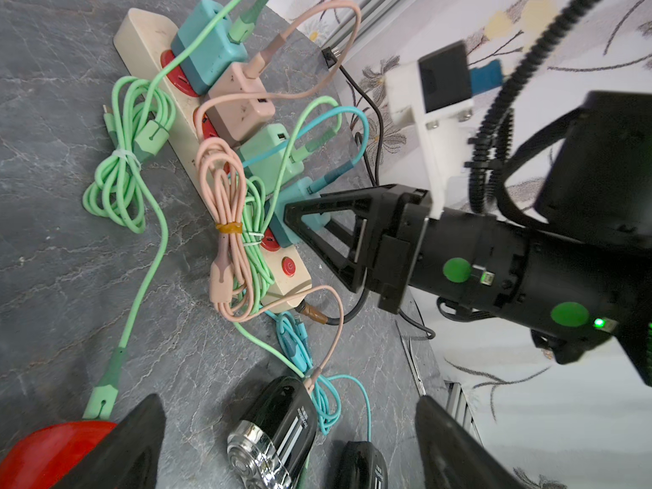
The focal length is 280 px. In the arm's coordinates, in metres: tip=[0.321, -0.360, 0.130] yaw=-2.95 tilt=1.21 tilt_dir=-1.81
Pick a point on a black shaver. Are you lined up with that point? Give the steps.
Black shaver: at (273, 439)
Spot straight below the gripper: (142, 421)
Error right in the image: about 0.072 m
Error up in the image: about -0.008 m
Image right, in the arm's axes = (cos(yaw), sin(yaw)) = (cos(-2.95), sin(-2.95)) = (-0.982, -0.190)
Image up, in the arm's axes = (-sin(yaw), cos(yaw)) = (0.190, -0.982)
Move = error right * image right + error up * image up = 0.072 * (-0.982, -0.190) + (-0.008) * (0.190, -0.982) = (-0.072, -0.006) m
Target = tip + move = (0.321, -0.360) + (-0.072, -0.006) = (0.249, -0.366) m
Distance to move = sqrt((-0.072)^2 + (-0.006)^2) = 0.072 m
Lined up (within 0.02 m)? 0.072 >= 0.02, so no
